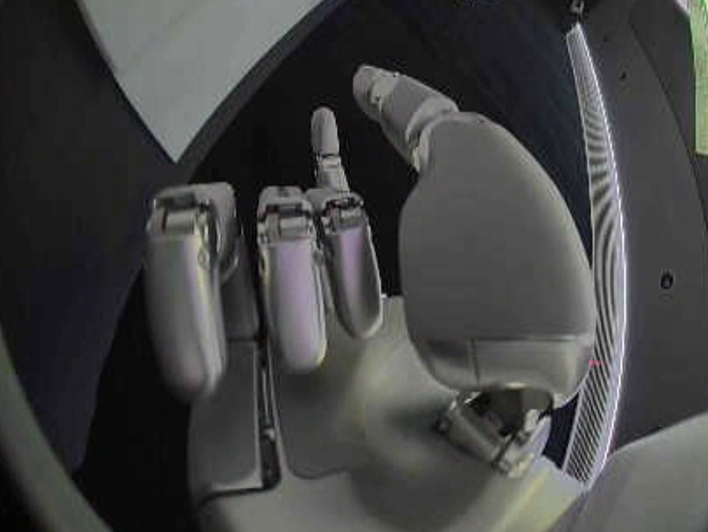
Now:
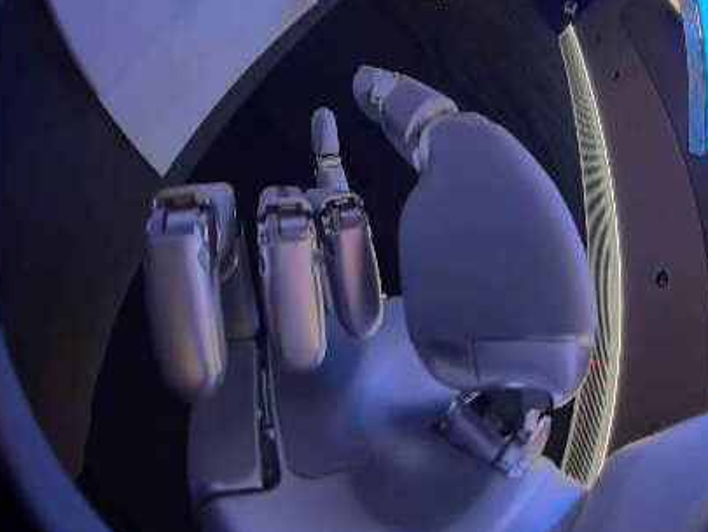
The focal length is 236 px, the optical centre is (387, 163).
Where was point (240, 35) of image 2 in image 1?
[256, 22]
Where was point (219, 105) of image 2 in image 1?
[233, 93]
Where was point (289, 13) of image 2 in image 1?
[303, 3]
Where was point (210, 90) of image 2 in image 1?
[226, 75]
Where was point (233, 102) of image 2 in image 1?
[246, 90]
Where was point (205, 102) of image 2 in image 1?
[220, 87]
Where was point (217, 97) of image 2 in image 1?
[232, 83]
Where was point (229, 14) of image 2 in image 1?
[248, 0]
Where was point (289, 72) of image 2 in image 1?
[301, 63]
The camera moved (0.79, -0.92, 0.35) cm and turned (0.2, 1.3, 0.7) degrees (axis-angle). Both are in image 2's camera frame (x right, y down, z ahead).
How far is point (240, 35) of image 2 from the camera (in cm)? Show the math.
Match in image 1: (256, 22)
Lens distortion: too large to triangulate
Depth ~ 18.6 cm
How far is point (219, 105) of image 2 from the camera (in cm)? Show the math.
Match in image 1: (233, 93)
Lens distortion: too large to triangulate
Depth ~ 22.8 cm
